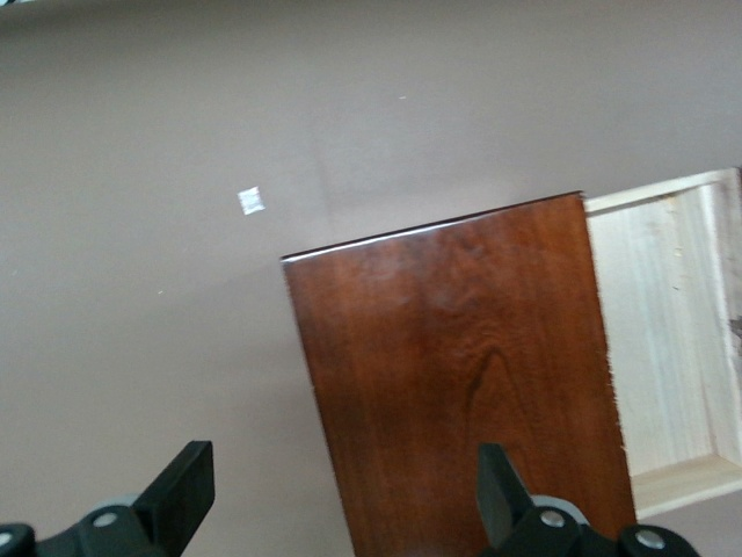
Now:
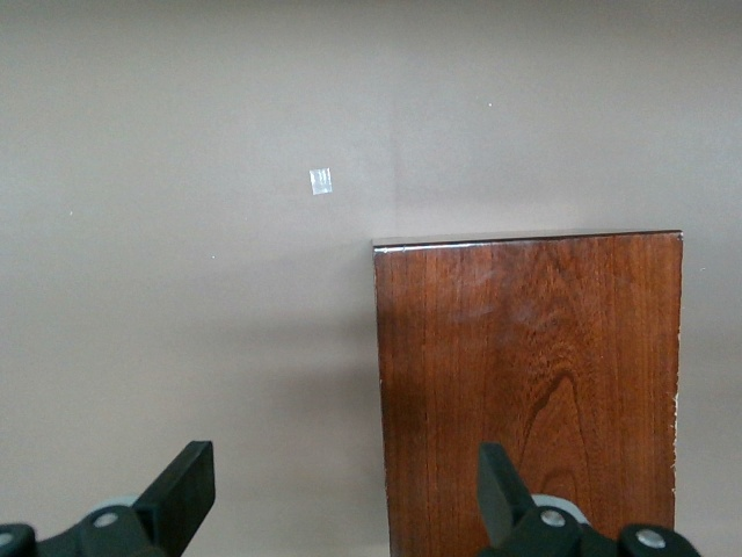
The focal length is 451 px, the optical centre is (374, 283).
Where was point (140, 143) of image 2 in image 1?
[70, 193]
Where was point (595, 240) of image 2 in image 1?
[498, 215]
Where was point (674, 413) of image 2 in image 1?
[608, 371]
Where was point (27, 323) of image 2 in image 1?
out of view
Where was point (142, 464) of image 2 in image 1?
hidden
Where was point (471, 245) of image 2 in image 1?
[374, 240]
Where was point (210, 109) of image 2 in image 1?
[131, 149]
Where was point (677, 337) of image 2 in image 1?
[598, 295]
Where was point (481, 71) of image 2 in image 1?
[388, 67]
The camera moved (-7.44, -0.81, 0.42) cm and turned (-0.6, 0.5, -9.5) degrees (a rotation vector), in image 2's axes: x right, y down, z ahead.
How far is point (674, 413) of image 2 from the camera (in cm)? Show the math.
Same point in image 1: (608, 371)
Lens distortion: small
Corrected for the turn = (608, 371) rotated by (0.6, -0.5, 9.5) degrees = (585, 403)
Shift in x = 585 - 674 = -89 px
Pixels from centre = 585 - 374 = 211 px
Depth = (focal length · move right - pixels from centre · move ahead) / shift = (451 · (-7.44) - 211 · 0.42) / (-89) = (-3355.44 - 88.62) / (-89) = -3444.06 / (-89) = 38.7 cm
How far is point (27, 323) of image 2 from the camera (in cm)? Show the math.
Same point in image 1: out of view, so can't triangulate
Estimated depth ≈ 56.8 cm
